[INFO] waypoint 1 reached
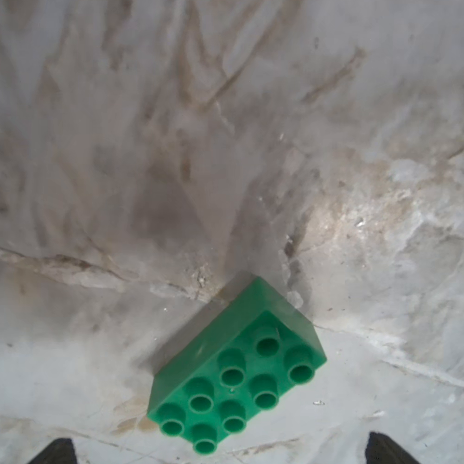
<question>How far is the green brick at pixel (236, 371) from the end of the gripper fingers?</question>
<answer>24 millimeters</answer>
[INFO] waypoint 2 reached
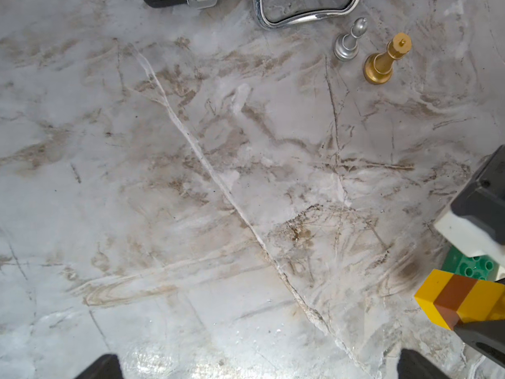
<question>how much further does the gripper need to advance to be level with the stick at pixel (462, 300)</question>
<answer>95 millimeters</answer>
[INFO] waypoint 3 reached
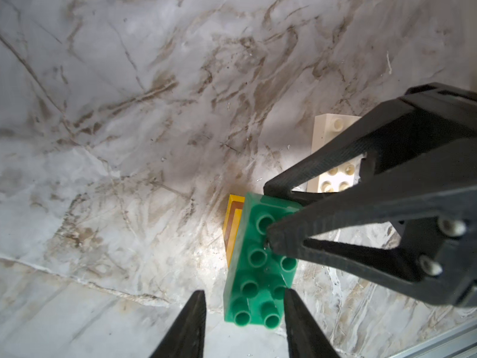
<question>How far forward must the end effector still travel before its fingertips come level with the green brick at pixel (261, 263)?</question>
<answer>9 millimeters</answer>
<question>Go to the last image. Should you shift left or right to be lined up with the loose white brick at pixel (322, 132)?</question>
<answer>Right</answer>
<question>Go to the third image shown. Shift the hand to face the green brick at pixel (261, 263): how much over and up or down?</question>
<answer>7 millimeters to the right, 13 millimeters up</answer>
